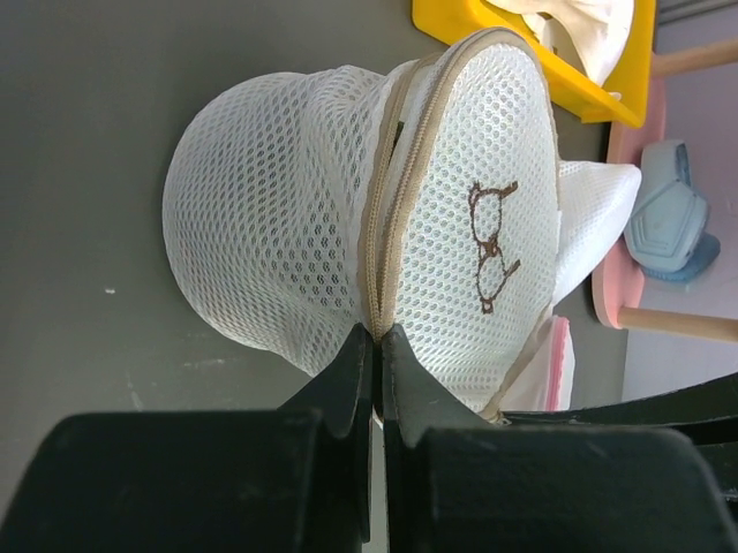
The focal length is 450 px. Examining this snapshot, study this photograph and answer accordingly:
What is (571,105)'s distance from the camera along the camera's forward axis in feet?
1.607

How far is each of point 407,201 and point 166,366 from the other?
0.172 metres

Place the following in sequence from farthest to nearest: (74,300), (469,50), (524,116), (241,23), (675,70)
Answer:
(675,70), (241,23), (74,300), (524,116), (469,50)

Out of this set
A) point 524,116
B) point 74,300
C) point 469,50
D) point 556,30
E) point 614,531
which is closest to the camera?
point 614,531

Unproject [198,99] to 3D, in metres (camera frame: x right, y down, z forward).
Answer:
(-0.091, -0.092, 0.232)

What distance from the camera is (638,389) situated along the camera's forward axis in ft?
2.653

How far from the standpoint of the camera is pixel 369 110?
142 mm

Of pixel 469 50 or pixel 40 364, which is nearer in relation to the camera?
pixel 469 50

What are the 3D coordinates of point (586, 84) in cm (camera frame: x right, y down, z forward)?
(19.7, -17.9, 41.5)

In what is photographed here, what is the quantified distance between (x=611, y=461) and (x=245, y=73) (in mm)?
266

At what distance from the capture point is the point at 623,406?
0.653ft

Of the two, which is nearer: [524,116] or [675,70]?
[524,116]

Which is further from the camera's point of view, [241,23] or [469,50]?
[241,23]

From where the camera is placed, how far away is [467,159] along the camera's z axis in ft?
0.537

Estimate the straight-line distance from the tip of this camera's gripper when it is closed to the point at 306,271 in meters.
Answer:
0.033

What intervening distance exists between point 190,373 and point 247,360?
3.4 cm

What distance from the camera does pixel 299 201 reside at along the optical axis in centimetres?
15.8

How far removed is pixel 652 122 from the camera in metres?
0.661

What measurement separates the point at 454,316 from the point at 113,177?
16.9 cm

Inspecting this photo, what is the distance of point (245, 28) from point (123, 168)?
0.104 m

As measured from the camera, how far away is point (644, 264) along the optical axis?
1.951 feet

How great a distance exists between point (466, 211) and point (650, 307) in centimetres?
62.0

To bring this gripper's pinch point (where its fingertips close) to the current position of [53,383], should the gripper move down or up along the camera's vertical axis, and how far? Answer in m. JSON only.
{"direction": "down", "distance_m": 0.029}

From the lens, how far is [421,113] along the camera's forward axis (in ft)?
0.439

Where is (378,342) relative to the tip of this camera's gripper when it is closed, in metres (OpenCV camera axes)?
(0.000, 0.000, -0.021)

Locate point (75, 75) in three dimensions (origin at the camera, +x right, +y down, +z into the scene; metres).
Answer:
(-0.131, -0.089, 0.195)

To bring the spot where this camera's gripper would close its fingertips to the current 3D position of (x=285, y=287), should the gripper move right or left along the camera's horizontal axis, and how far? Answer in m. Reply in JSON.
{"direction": "left", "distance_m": 0.034}
